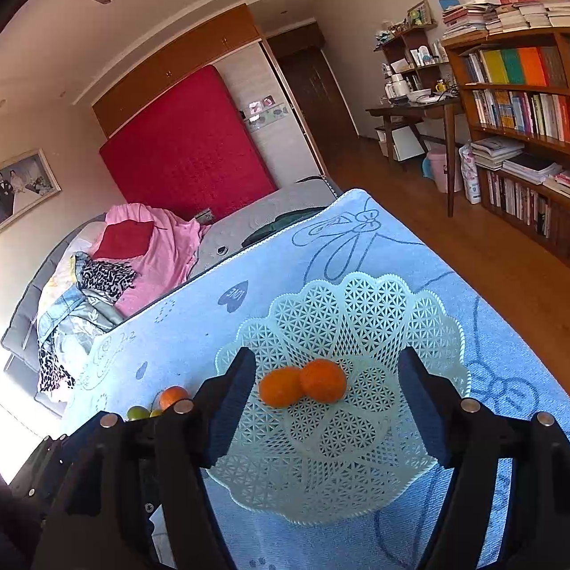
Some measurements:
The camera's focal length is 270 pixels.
(1) How far into the scene is the light-blue lattice basket at <311, 462>, counting from the camera?
A: 3.9 in
B: 2.1 in
C: 7.2 in
D: 13.1 in
Solution: C
(2) Estimate depth: the orange fruit at <323, 380>.
A: 8.2 in
B: 5.6 in
Solution: A
(3) Determine the physical width of the orange fruit at <323, 380>.
A: 2.2 in
B: 1.5 in
C: 1.0 in
Solution: B
